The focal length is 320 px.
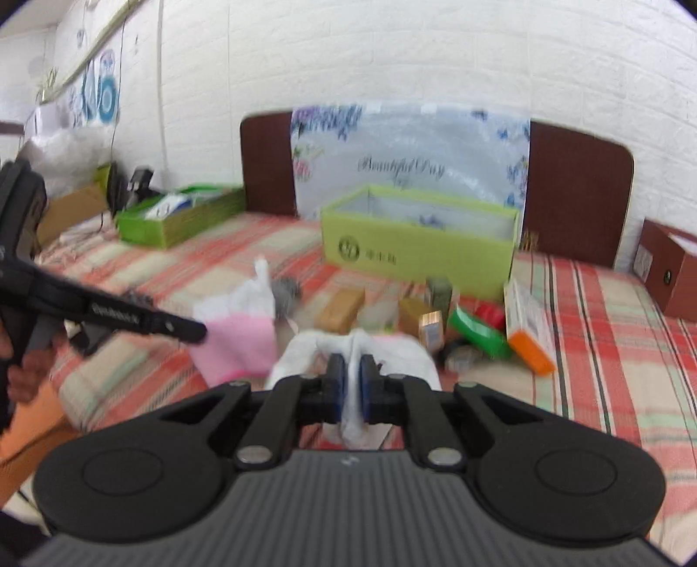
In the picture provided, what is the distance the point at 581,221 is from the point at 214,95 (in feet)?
2.955

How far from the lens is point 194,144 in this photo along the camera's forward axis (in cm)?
80.6

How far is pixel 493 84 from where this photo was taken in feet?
1.499

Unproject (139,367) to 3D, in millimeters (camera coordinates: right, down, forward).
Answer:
(-235, 95, 298)

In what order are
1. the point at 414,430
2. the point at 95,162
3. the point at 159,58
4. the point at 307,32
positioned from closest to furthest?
the point at 414,430
the point at 307,32
the point at 159,58
the point at 95,162

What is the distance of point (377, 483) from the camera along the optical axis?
4.9 centimetres

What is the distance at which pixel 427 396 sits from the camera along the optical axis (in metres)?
0.083

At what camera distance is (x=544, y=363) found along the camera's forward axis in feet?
0.878

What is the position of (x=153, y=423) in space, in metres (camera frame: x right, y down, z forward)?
(-0.045, 0.032, 0.059)

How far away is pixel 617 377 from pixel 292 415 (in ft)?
1.212

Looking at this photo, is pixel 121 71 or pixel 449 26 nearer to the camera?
pixel 449 26

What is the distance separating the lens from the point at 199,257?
55.1 centimetres

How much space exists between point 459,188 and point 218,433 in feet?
1.893

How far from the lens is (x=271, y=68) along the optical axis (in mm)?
612

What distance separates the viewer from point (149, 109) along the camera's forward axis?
2.703 ft

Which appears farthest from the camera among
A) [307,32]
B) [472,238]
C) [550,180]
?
[307,32]

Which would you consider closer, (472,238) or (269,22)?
(472,238)

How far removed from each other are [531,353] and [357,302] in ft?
0.659

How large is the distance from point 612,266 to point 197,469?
2.221ft

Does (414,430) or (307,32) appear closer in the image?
(414,430)

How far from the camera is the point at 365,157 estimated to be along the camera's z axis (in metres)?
0.601

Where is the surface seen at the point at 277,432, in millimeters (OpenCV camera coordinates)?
(-16, 33, 64)

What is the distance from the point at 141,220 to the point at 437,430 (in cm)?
71.6
